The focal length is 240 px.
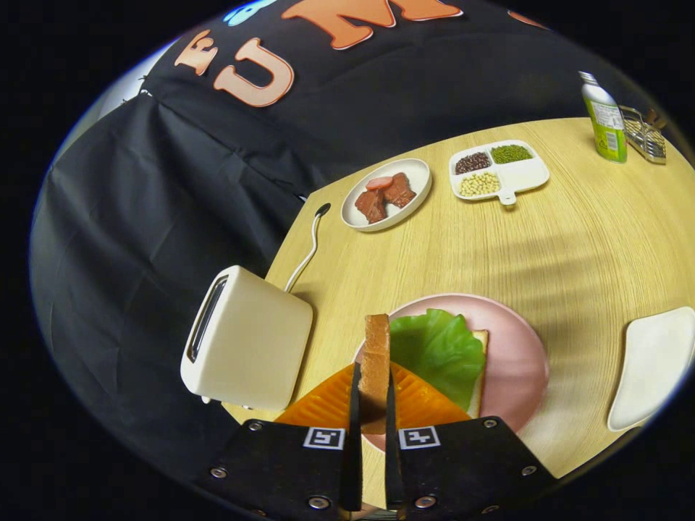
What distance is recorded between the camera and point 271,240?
40.63 inches

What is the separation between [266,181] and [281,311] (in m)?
0.841

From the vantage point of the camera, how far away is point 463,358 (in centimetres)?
17.1

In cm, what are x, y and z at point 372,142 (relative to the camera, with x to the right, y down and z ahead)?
(7.0, -44.1, 68.4)

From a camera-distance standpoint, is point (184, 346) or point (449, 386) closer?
point (449, 386)

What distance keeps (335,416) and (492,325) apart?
0.562ft

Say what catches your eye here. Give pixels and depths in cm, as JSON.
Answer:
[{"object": "bottom bread", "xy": [480, 395], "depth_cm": 14.7}, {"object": "leafy greens", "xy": [438, 349], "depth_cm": 19.1}, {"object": "pink plate", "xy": [518, 362], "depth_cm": 14.3}, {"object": "toaster", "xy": [244, 340], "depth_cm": 27.1}, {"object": "table", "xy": [555, 246], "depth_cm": 18.4}]

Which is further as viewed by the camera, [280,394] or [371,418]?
[280,394]

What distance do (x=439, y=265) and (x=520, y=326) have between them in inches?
5.83

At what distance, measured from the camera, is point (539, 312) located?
16.5 centimetres

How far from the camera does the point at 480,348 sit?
16.9cm

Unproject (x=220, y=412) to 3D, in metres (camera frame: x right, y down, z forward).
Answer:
(-0.531, 0.669, 0.642)

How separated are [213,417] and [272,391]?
735 millimetres

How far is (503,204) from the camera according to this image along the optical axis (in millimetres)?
241

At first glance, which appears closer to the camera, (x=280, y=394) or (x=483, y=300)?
(x=483, y=300)

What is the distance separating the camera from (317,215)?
0.622m

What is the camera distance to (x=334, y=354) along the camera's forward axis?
1.018 ft

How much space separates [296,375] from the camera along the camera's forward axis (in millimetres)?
315
